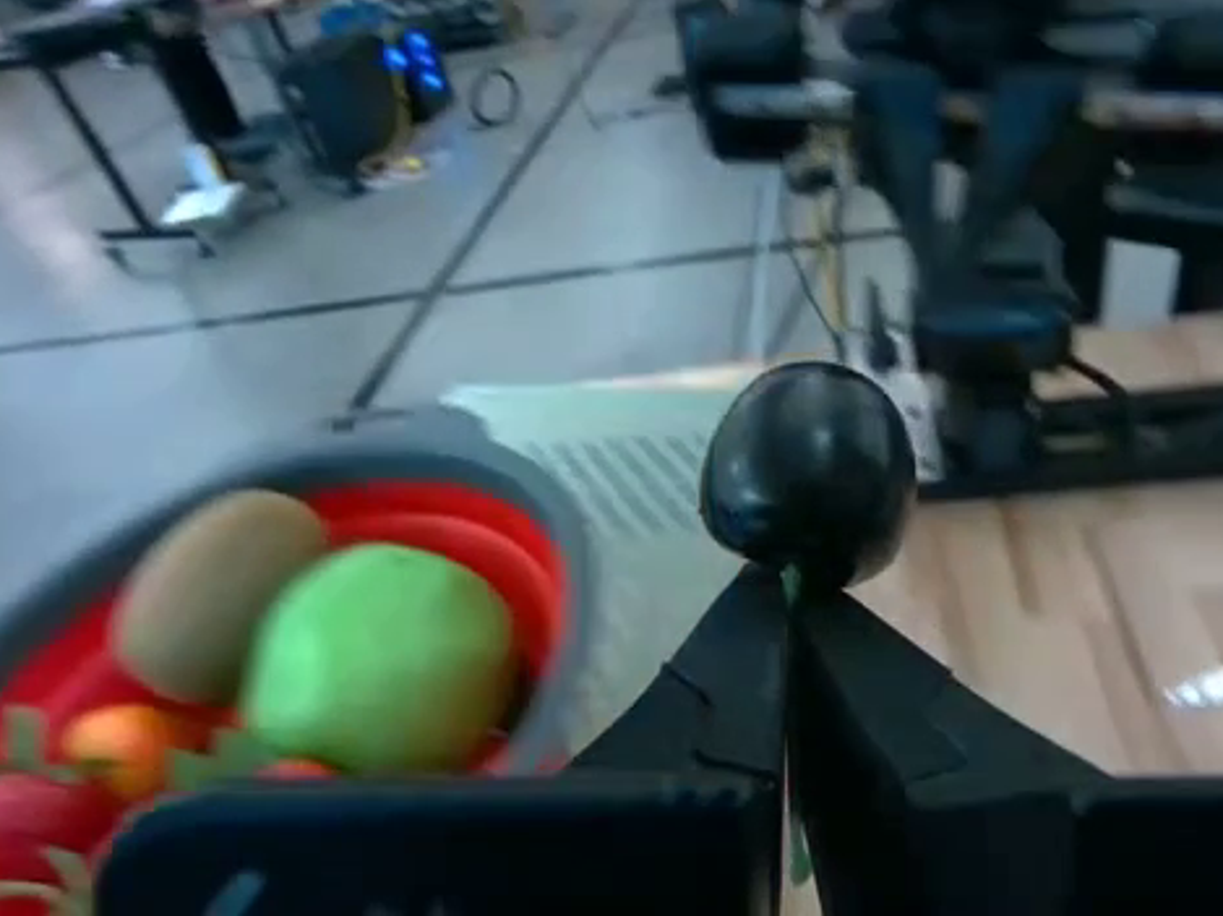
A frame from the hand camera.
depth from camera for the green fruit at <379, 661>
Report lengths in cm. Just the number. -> 22.9
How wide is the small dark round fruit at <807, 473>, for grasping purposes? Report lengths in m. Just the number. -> 0.026
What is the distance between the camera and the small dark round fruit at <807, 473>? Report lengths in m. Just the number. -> 0.093
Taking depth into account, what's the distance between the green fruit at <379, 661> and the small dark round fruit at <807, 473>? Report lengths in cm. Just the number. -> 17.7
